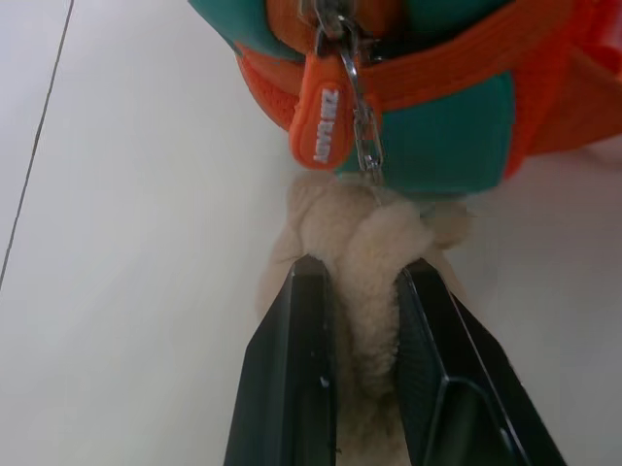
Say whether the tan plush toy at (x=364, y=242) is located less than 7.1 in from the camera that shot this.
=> yes
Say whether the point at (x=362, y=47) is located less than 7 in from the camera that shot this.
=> yes
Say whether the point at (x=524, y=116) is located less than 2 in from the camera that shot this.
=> no
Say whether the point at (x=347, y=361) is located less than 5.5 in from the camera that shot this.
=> yes
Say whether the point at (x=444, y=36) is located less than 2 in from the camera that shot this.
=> no
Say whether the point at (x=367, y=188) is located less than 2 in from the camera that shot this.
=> no
